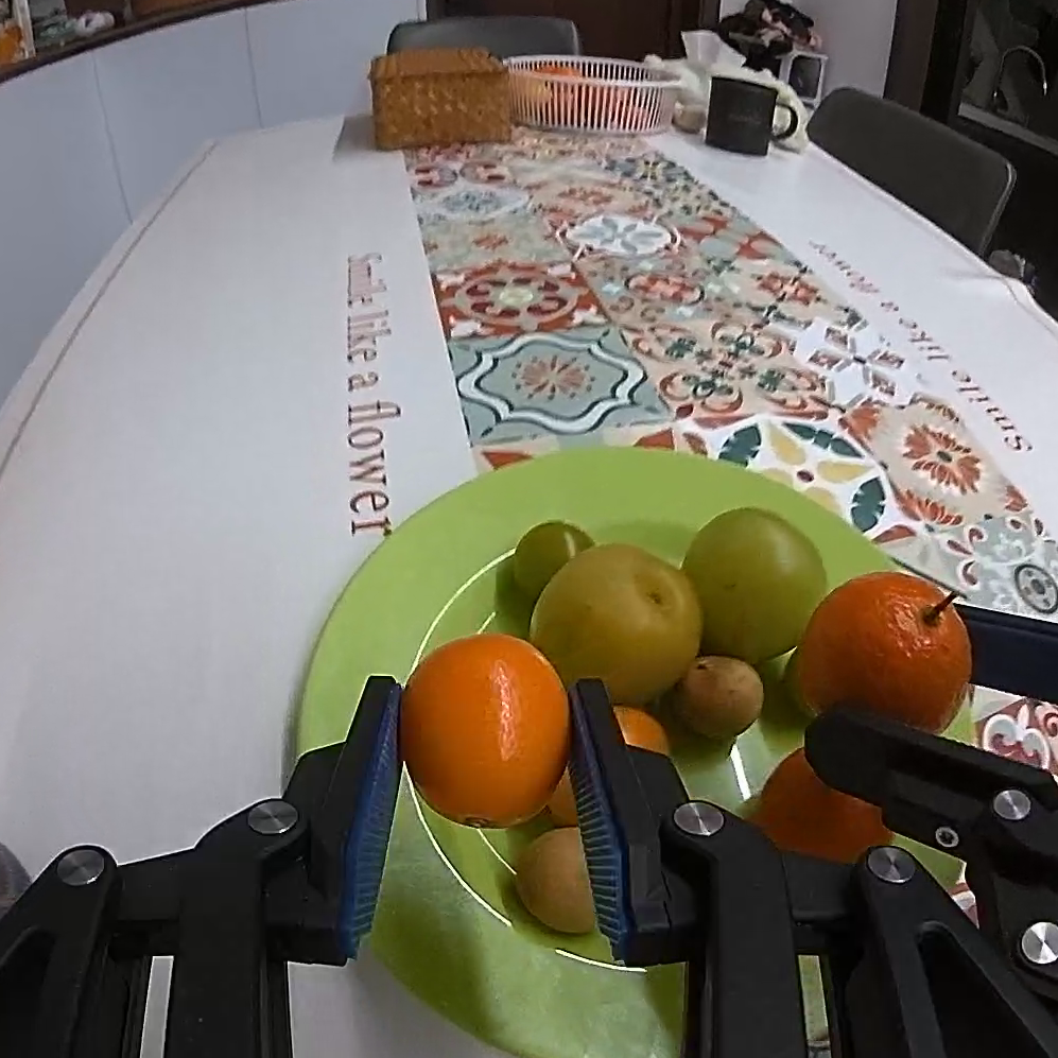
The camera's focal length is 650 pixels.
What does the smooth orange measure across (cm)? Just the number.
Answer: 2.8
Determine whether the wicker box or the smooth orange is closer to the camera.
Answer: smooth orange
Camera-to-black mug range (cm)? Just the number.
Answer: 62.4
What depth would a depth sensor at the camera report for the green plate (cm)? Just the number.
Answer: 20.7
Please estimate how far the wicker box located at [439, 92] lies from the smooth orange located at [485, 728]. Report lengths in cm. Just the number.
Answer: 71.9
